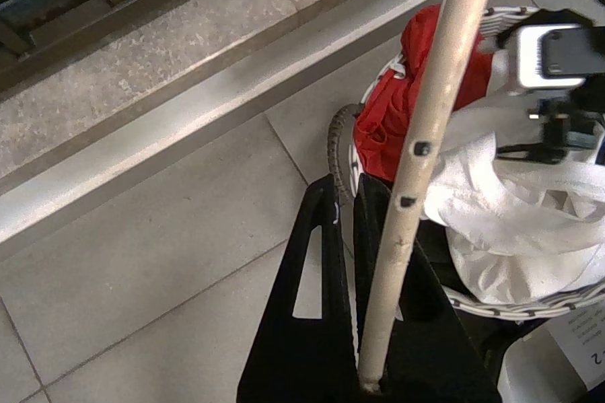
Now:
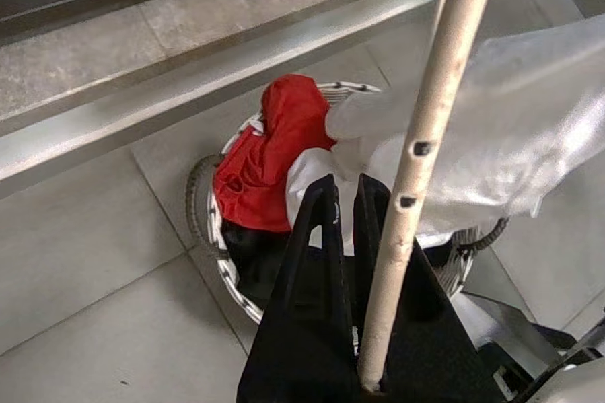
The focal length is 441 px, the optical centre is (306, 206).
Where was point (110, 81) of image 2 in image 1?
[245, 42]
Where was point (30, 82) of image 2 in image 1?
[174, 52]
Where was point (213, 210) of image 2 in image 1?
[355, 164]
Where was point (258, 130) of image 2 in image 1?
[399, 73]
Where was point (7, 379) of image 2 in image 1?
[175, 333]
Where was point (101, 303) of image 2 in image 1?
[249, 266]
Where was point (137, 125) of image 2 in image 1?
[272, 90]
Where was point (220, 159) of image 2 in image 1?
[360, 108]
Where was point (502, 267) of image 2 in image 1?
out of view
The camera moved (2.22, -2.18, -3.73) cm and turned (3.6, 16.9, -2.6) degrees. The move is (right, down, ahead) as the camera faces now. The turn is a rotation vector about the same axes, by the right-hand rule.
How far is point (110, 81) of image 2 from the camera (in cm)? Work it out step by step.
Same point in image 1: (245, 42)
Lens distortion: small
Without the rotation = (245, 42) rotated by (-3.6, -16.9, 2.6) degrees = (113, 55)
Disparity in y = 55 − 81 = -26 px
Pixels from centre = 55 − 206 = -151 px
Depth = (focal length × move down − pixels from centre × move ahead) ÷ disparity = (441 × (-2.18) − (-151) × (-3.73)) ÷ (-26) = (-961.38 − 563.23) ÷ (-26) = -1524.61 ÷ (-26) = 58.6 cm
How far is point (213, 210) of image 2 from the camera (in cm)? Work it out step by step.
Same point in image 1: (355, 164)
Lens distortion: small
Without the rotation = (355, 164) rotated by (-3.6, -16.9, 2.6) degrees = (225, 191)
Disparity in y = 191 − 210 = -19 px
Pixels from centre = 191 − 206 = -15 px
Depth = (focal length × move down − pixels from centre × move ahead) ÷ disparity = (441 × (-2.18) − (-15) × (-3.73)) ÷ (-19) = (-961.38 − 55.95) ÷ (-19) = -1017.33 ÷ (-19) = 53.5 cm
